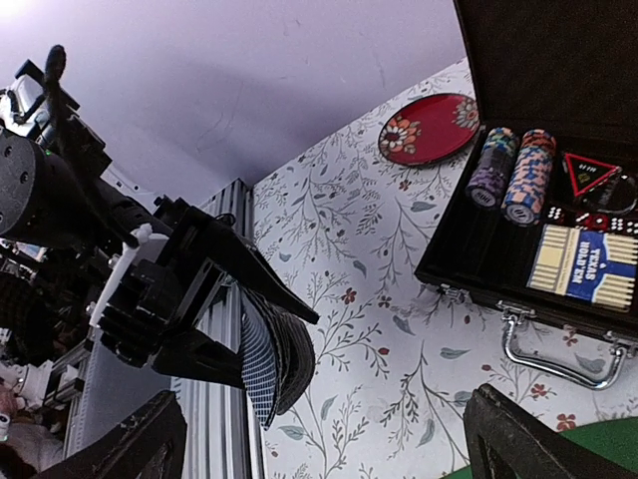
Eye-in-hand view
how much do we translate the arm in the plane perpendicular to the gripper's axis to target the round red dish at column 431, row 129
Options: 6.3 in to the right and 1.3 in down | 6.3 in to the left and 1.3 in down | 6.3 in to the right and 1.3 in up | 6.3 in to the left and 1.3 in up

6.3 in to the right and 1.3 in up

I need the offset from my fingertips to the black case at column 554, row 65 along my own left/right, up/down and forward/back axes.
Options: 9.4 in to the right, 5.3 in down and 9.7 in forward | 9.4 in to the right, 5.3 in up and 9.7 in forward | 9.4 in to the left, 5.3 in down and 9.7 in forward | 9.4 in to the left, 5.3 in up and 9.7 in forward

9.4 in to the right, 5.3 in up and 9.7 in forward

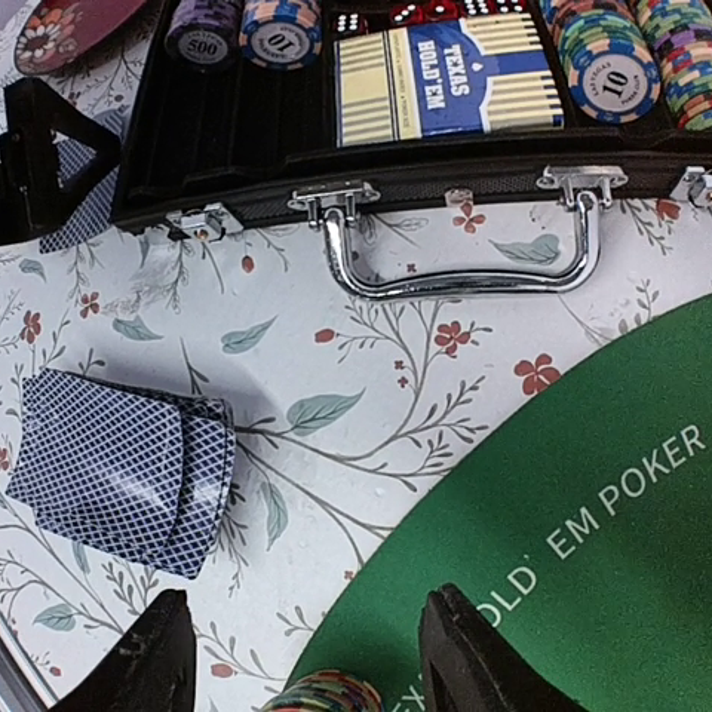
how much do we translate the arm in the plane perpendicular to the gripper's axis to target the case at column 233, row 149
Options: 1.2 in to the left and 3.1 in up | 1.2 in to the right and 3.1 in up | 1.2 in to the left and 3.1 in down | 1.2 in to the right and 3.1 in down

1.2 in to the left and 3.1 in up

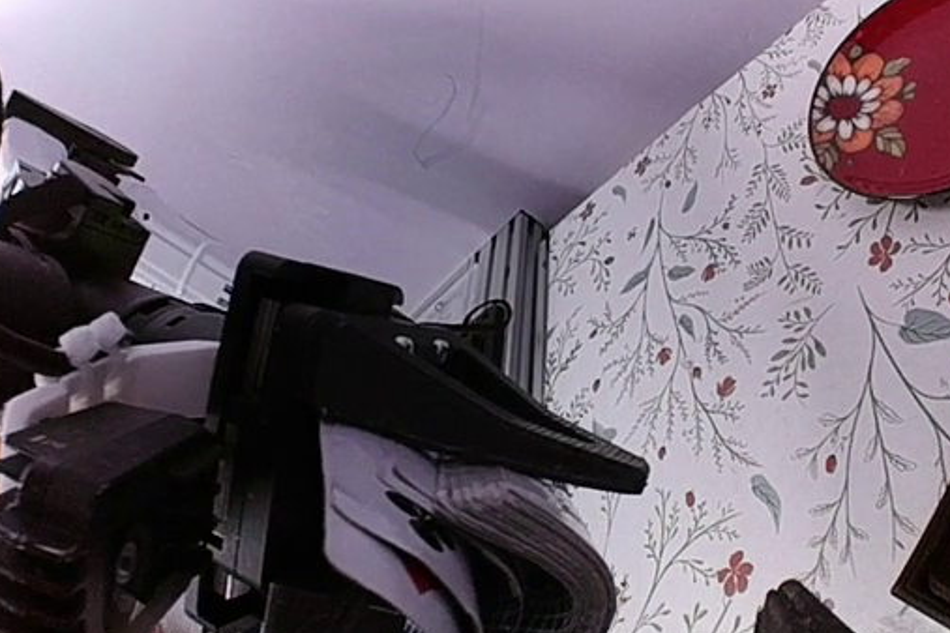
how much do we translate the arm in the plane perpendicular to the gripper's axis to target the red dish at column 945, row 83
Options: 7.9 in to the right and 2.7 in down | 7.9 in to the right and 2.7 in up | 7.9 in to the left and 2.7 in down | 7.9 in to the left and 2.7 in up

7.9 in to the right and 2.7 in up

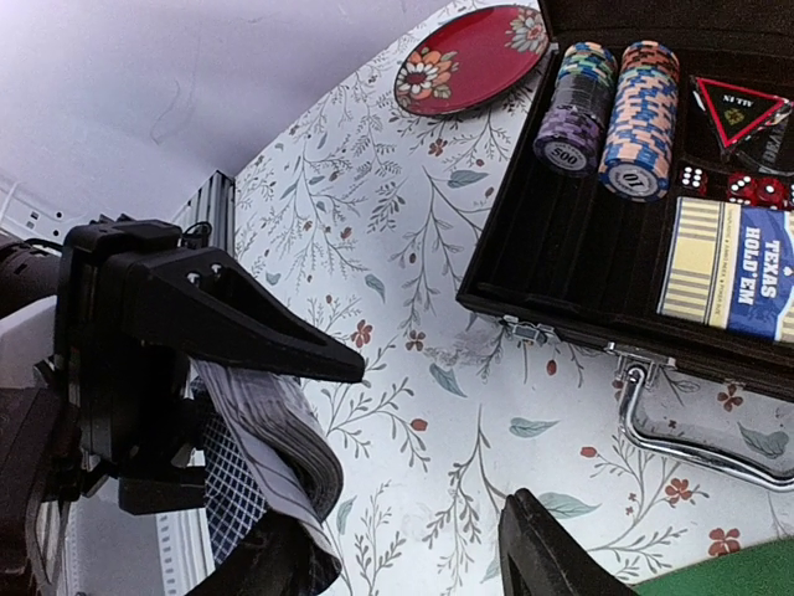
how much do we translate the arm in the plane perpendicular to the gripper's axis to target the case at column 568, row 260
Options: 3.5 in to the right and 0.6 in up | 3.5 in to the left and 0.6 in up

3.5 in to the right and 0.6 in up

